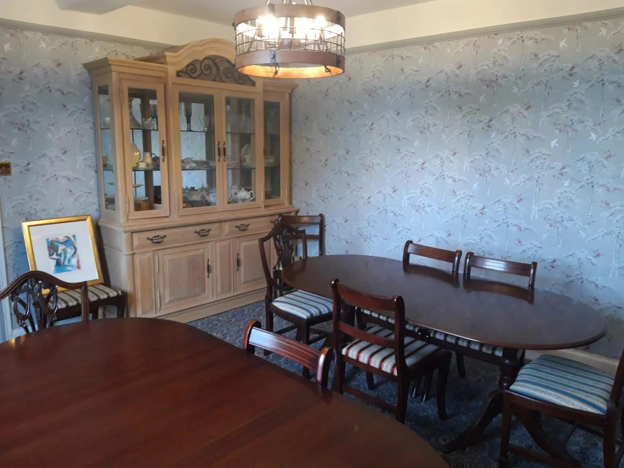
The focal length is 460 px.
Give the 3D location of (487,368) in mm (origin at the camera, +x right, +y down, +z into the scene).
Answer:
(1191, 911, 3145)

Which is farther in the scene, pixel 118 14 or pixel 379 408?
pixel 118 14

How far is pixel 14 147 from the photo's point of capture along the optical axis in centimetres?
309

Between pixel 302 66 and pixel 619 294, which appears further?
pixel 302 66

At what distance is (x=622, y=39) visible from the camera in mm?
2674

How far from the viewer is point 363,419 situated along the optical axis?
51.1 inches

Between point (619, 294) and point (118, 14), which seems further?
point (118, 14)

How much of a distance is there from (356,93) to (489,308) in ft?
7.71

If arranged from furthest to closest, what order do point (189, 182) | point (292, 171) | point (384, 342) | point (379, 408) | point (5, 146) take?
point (292, 171)
point (189, 182)
point (5, 146)
point (379, 408)
point (384, 342)

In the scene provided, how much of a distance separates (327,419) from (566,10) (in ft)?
9.36

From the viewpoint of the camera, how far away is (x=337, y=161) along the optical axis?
4172 millimetres

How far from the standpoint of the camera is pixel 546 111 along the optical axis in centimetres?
298

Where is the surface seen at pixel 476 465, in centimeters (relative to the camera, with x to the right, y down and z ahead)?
(77, 108, 217)

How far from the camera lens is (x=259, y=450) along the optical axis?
3.80 feet

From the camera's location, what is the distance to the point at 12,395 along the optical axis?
1.38m

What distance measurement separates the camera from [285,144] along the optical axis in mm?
4355

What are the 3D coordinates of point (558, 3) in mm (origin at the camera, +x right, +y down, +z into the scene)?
(1514, -1414, 2840)

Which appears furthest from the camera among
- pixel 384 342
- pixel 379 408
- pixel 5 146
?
pixel 5 146

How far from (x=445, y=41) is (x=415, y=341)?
221 centimetres

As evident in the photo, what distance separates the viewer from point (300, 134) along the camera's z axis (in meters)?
4.43

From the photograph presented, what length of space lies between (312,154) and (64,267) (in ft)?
7.49

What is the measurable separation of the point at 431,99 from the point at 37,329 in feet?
9.87

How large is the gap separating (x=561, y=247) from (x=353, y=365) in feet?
5.15
